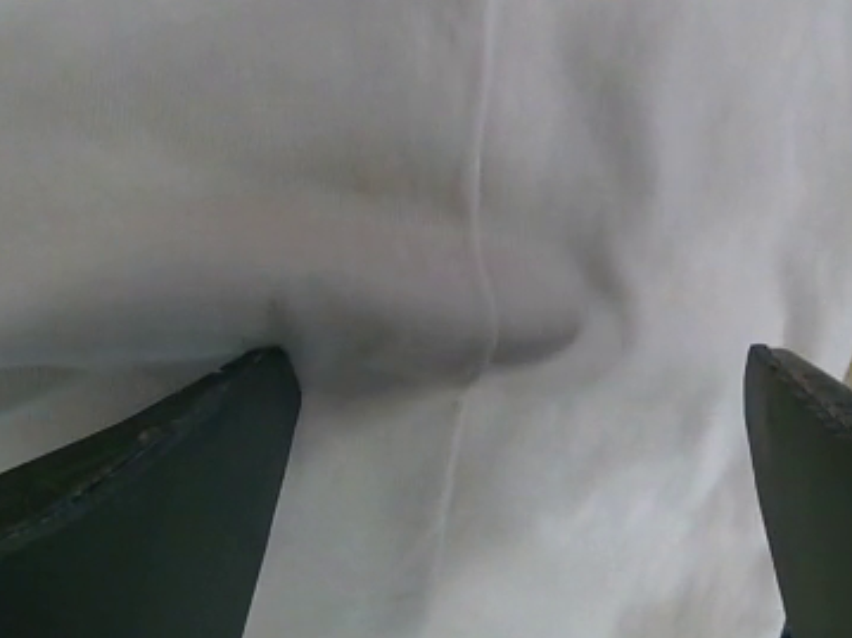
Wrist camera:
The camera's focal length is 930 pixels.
Measured from the fingertips, the cloth at (468, 41) is 5 cm away.
